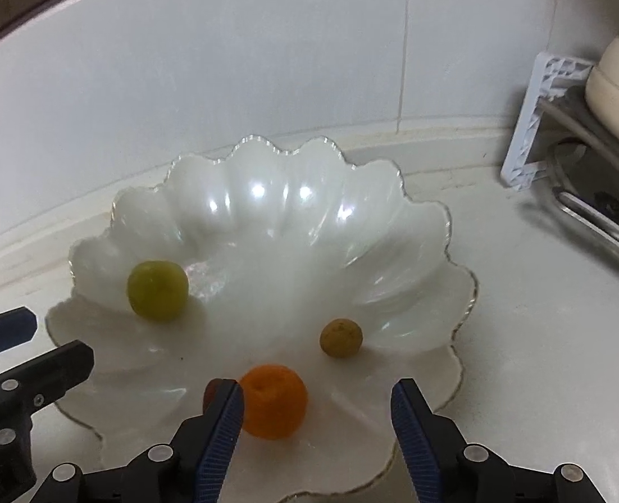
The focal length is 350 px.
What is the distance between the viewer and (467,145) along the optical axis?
354 millimetres

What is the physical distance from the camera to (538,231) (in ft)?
1.01

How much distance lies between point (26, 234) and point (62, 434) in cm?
22.8

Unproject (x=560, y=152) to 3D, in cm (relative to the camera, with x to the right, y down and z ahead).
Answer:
(28.8, -12.6, 31.4)

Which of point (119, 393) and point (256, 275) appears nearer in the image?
point (119, 393)

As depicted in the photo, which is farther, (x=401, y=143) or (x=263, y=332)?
(x=401, y=143)

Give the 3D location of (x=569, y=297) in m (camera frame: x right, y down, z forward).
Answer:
(0.241, 0.035, 0.253)

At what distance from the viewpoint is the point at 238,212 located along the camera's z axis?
1.001 feet

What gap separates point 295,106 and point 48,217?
0.28 meters

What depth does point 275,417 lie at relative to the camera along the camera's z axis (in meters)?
0.17

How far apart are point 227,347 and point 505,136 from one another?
38.1 centimetres

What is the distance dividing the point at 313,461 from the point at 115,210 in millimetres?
244

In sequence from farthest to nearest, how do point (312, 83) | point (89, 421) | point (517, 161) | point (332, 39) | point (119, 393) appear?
point (517, 161)
point (312, 83)
point (332, 39)
point (119, 393)
point (89, 421)

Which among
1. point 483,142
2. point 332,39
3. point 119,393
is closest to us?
point 119,393

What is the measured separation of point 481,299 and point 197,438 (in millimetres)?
249

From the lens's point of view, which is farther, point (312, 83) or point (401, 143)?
point (401, 143)

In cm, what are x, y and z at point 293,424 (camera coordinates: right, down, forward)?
(-0.9, 9.7, 17.8)

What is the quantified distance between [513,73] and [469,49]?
0.07 m

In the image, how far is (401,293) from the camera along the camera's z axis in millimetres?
233

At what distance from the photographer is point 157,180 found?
311 millimetres

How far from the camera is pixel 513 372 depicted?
21.5cm

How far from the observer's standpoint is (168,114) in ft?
0.89

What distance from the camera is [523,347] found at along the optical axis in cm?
22.8
